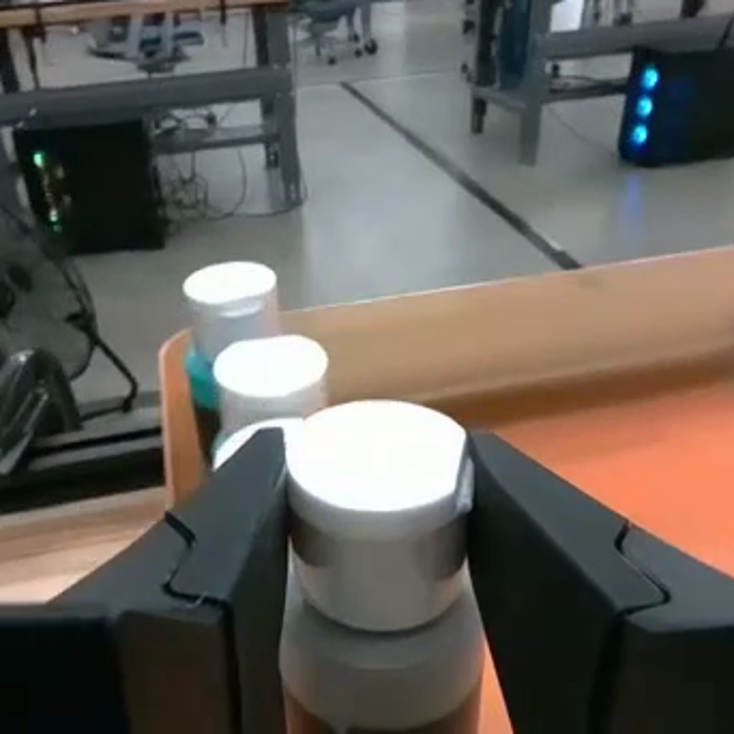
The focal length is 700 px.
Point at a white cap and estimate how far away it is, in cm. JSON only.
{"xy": [232, 286], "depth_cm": 20.3}
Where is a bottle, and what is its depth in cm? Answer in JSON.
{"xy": [380, 644], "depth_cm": 9.5}
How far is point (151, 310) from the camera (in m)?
2.247
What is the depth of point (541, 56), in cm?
301.3
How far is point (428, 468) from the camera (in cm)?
9.3
